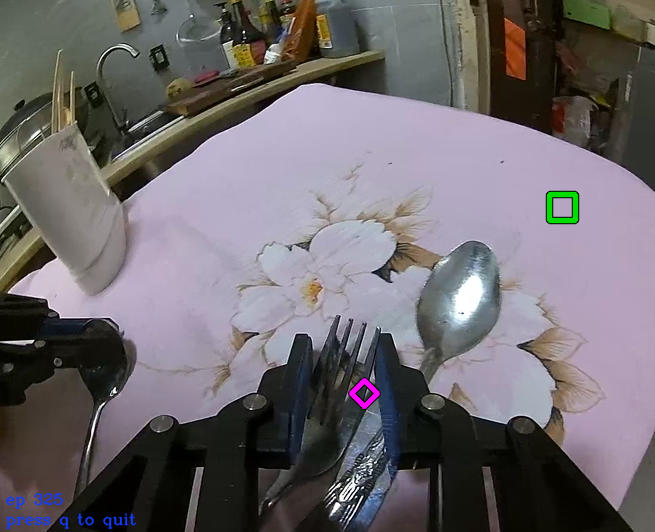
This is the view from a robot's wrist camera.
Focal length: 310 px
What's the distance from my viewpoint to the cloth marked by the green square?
~15.0 centimetres
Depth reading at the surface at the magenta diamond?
~11.4 centimetres
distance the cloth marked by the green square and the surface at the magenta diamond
~16.3 centimetres
